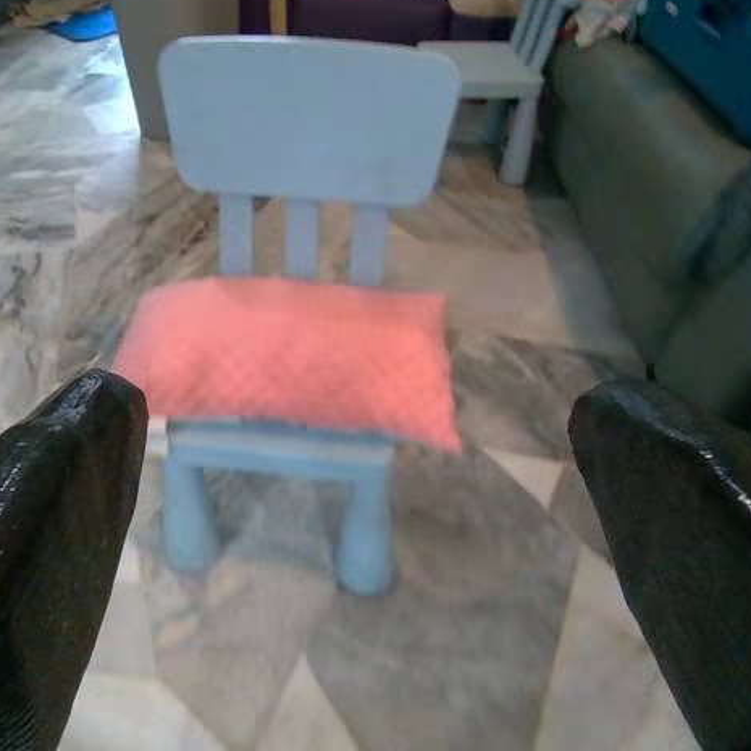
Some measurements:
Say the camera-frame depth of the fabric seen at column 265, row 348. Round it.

about 0.80 m

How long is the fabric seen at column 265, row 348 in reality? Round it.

about 0.41 m

